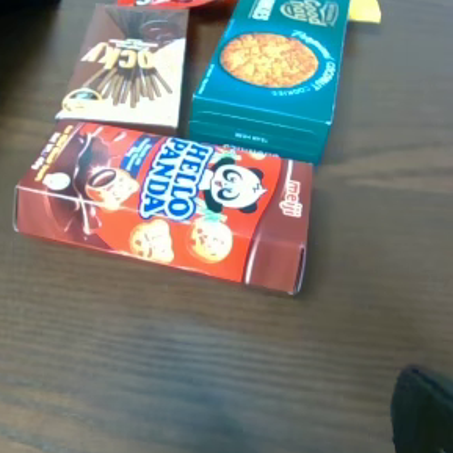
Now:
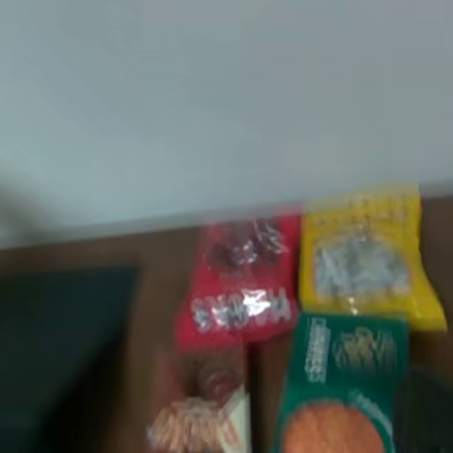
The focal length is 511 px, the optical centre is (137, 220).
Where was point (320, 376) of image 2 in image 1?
[265, 18]
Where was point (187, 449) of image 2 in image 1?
[120, 66]
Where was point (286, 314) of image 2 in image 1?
out of view
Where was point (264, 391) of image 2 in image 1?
[197, 58]
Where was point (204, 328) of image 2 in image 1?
[146, 3]
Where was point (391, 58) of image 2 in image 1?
out of view
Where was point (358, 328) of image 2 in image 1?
out of view
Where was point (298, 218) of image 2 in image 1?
out of view
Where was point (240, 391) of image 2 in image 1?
[180, 36]
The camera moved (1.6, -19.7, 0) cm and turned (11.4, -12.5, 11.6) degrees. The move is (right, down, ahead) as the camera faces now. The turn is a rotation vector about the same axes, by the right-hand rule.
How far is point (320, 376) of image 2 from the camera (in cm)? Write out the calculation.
In image 1: (265, 18)
Lens distortion: small
With the camera's turn undone = (265, 18) rotated by (-11.4, 12.5, -11.6) degrees = (344, 85)
Disparity in y = 85 - 376 = -291 px
Pixels from centre = 85 - 220 = -135 px
Depth = (focal length * move down - pixels from centre * move ahead) / disparity = (511 * (-19.7) - (-135) * 0) / (-291) = (-10066.7 - 0) / (-291) = -10066.7 / (-291) = 34.6 cm
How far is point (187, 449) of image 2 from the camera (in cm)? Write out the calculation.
In image 1: (120, 66)
Lens distortion: small
With the camera's turn undone = (120, 66) rotated by (-11.4, 12.5, -11.6) degrees = (211, 166)
Disparity in y = 166 - 449 = -283 px
Pixels from centre = 166 - 220 = -54 px
Depth = (focal length * move down - pixels from centre * move ahead) / disparity = (511 * (-19.7) - (-54) * 0) / (-283) = (-10066.7 - 0) / (-283) = -10066.7 / (-283) = 35.6 cm
